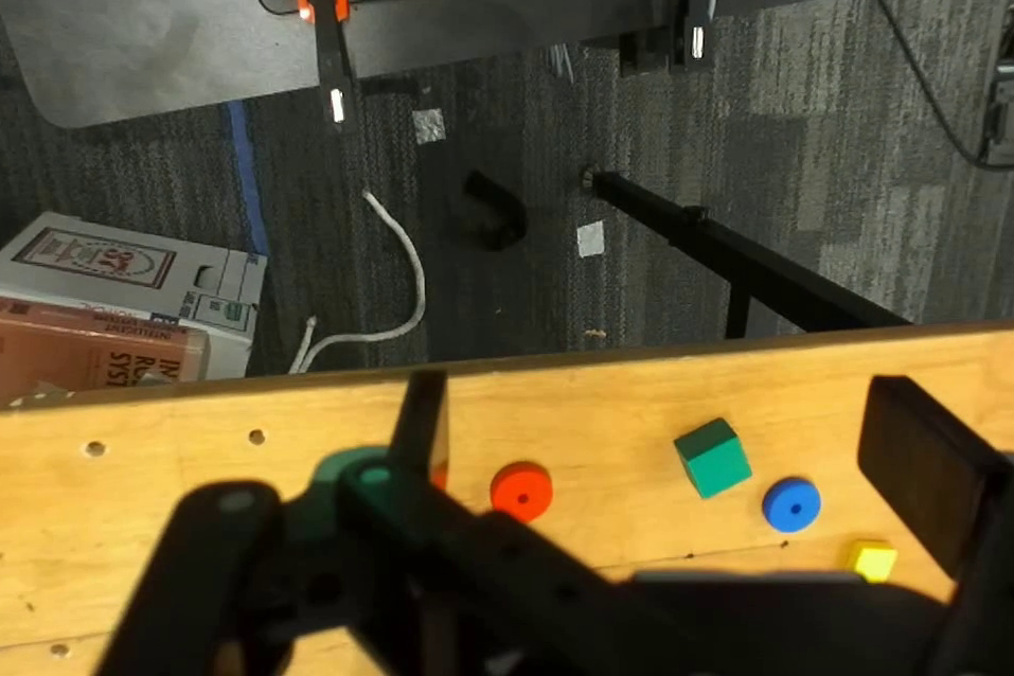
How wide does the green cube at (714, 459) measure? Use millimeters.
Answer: 35
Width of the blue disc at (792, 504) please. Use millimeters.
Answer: 38
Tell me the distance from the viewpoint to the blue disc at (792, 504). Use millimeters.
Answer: 501
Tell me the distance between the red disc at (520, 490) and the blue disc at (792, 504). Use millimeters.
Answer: 183
